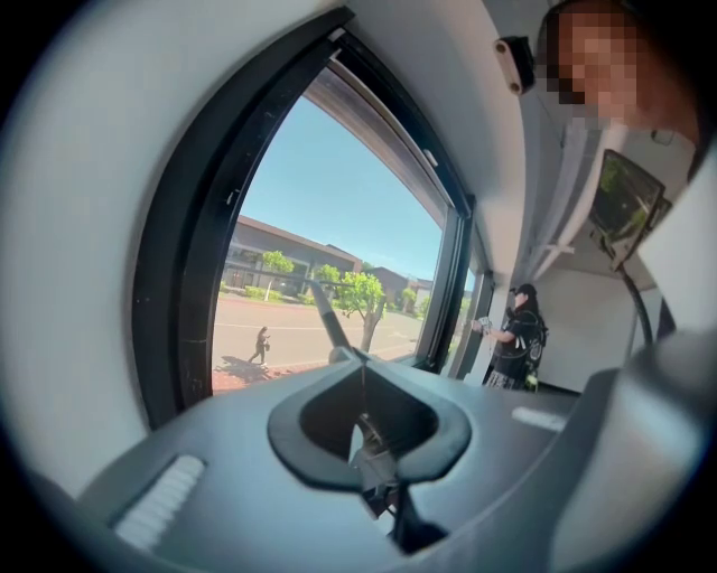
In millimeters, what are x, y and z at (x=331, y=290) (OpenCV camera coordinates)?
(-72, 18, 425)

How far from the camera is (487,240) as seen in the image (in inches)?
41.56

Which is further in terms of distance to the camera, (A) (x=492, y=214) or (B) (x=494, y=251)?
(B) (x=494, y=251)

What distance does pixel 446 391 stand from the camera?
0.07 m

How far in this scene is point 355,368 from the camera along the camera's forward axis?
0.307 feet

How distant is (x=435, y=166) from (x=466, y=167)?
0.768 feet

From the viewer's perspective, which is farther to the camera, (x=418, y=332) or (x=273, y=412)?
(x=418, y=332)

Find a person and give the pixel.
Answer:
(520, 337)

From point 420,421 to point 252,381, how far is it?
38.4 centimetres

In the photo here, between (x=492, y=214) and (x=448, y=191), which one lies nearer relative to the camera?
(x=448, y=191)

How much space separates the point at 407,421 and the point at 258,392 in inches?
2.80

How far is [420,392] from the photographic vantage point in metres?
0.07

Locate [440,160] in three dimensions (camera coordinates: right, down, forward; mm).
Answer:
(249, -378, 426)

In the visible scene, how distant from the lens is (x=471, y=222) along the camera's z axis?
2.236 feet

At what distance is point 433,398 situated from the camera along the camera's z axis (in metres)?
0.06

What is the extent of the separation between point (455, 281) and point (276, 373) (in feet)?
2.38

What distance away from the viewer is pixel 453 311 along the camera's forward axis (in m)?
0.68

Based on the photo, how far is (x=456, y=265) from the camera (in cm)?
67.5
